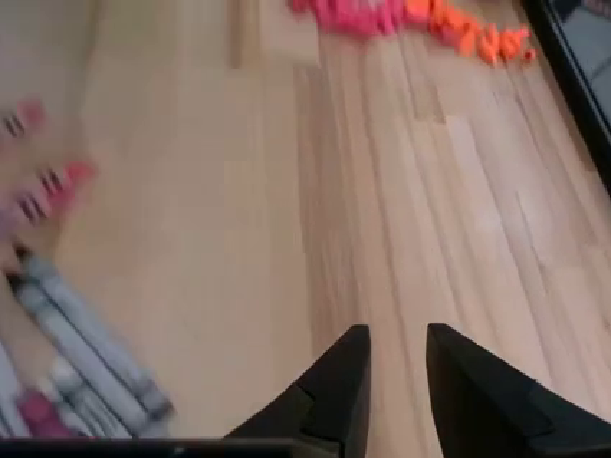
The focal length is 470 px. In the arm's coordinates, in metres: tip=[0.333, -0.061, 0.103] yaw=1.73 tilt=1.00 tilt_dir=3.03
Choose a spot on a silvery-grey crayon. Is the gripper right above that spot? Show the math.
Silvery-grey crayon: at (40, 272)
Going straight down, the gripper lands at: (283, 441)
Error right in the image ≈ -0.107 m
Error up in the image ≈ 0.054 m
Image right, in the arm's axes = (cos(yaw), sin(yaw)) = (cos(1.73), sin(1.73)) = (-0.159, 0.987)
Image up, in the arm's axes = (-sin(yaw), cos(yaw)) = (-0.987, -0.159)
Move = error right × image right + error up × image up = -0.107 × (-0.159, 0.987) + 0.054 × (-0.987, -0.159) = (-0.036, -0.114) m
Goal = tip + move = (0.333, -0.061) + (-0.036, -0.114) = (0.297, -0.175) m
Distance to move = √((-0.036)² + (-0.114)²) = 0.120 m
Lined up (within 0.02 m)? 0.120 ≥ 0.02, so no
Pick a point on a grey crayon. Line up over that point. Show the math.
Grey crayon: at (72, 346)
Going straight down, the gripper lands at: (283, 441)
Error right in the image ≈ -0.086 m
Error up in the image ≈ 0.024 m
Image right, in the arm's axes = (cos(yaw), sin(yaw)) = (cos(1.73), sin(1.73)) = (-0.159, 0.987)
Image up, in the arm's axes = (-sin(yaw), cos(yaw)) = (-0.987, -0.159)
Move = error right × image right + error up × image up = -0.086 × (-0.159, 0.987) + 0.024 × (-0.987, -0.159) = (-0.010, -0.089) m
Goal = tip + move = (0.333, -0.061) + (-0.010, -0.089) = (0.323, -0.150) m
Distance to move = √((-0.010)² + (-0.089)²) = 0.090 m
Lined up before moving (within 0.02 m)? 0.090 ≥ 0.02, so no
